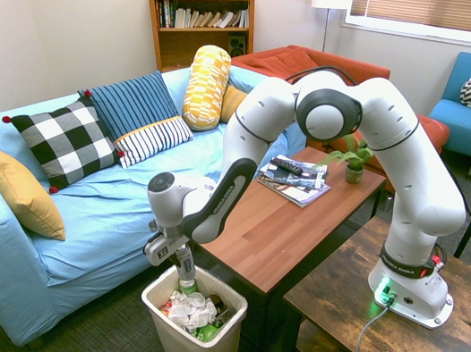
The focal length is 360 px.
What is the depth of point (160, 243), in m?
0.955
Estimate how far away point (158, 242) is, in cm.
95.5
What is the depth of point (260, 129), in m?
0.745
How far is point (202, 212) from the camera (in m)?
0.818
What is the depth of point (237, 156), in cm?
76.8
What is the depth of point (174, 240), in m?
0.996
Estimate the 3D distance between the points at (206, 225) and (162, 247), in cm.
20.9
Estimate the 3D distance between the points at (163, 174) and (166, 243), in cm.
20.4
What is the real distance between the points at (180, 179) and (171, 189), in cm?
4.3
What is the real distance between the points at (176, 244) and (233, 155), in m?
0.373
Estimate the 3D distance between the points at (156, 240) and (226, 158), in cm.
33.5
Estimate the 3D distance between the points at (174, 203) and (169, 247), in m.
0.179
